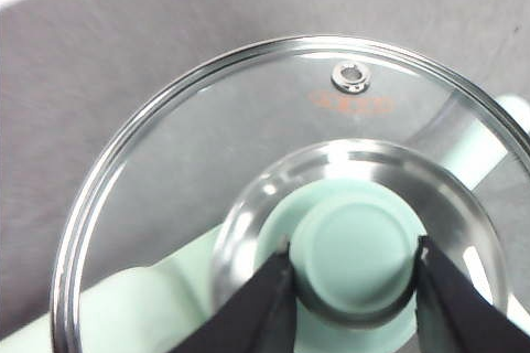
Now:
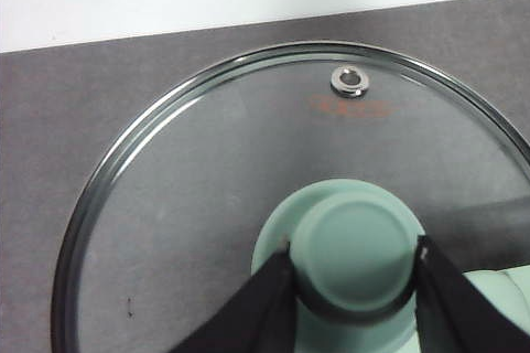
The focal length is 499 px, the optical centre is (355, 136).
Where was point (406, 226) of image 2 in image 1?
moved
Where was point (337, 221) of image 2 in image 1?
moved
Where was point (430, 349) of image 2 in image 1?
on the gripper
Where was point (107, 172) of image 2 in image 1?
moved
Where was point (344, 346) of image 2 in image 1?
moved
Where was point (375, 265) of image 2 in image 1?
moved
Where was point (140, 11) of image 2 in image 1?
out of view
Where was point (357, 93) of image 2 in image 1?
moved
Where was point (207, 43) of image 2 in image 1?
out of view
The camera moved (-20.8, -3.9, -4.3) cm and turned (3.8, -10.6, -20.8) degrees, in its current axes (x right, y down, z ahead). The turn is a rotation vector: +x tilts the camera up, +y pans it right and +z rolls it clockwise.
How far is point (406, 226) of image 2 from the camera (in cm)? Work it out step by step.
Same point in image 1: it moved, so can't triangulate
Depth ≈ 11.2 cm
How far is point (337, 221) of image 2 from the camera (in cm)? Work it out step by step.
Same point in image 1: it moved, so can't triangulate
Depth ≈ 10.9 cm
